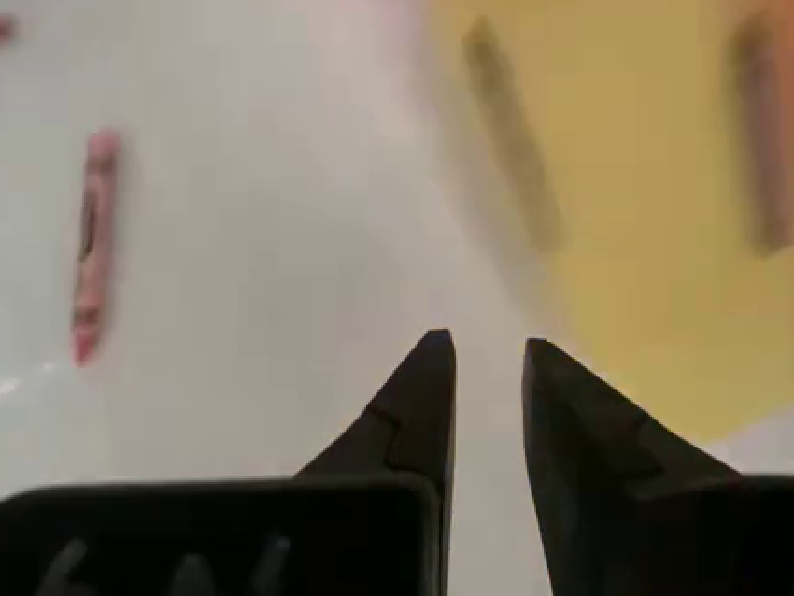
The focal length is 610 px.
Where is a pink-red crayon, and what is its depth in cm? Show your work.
Position in the image: (105, 139)
Edge pixels: (85, 363), (105, 131)
Apparent size = sqrt((105 - 85)^2 + (363 - 131)^2) = 233 px
Actual size: about 10.6 cm
Distance = focal length * actual size / apparent size = 610 * 10.6 / 233 = 27.8 cm
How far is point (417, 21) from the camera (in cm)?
27.4
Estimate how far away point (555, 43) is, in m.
0.273
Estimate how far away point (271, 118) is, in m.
0.275
